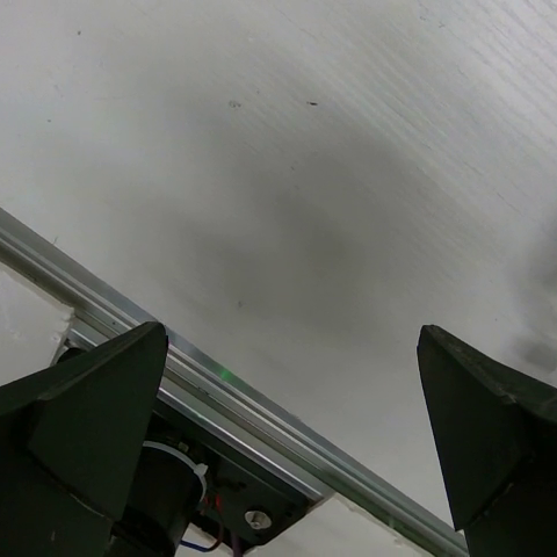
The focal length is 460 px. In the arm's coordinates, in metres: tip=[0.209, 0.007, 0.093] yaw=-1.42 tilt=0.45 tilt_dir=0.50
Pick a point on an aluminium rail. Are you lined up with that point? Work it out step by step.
Aluminium rail: at (233, 400)
Spot straight below the gripper: (324, 238)
Gap right in the picture ≈ -0.060 m
Gap up in the picture ≈ -0.123 m
Picture right, in the arm's axes = (cos(yaw), sin(yaw)) = (cos(-1.42), sin(-1.42)) = (0.150, -0.989)
Picture up, in the arm's axes = (-sin(yaw), cos(yaw)) = (0.989, 0.150)
Move = gap right · picture right + gap up · picture up = -0.060 · (0.150, -0.989) + (-0.123) · (0.989, 0.150) = (-0.131, 0.041) m
Goal = tip + move = (0.209, 0.007) + (-0.131, 0.041) = (0.078, 0.048) m
Length of the move = √((-0.131)² + 0.041²) = 0.137 m
Lined up (within 0.02 m)? 0.137 ≥ 0.02, so no
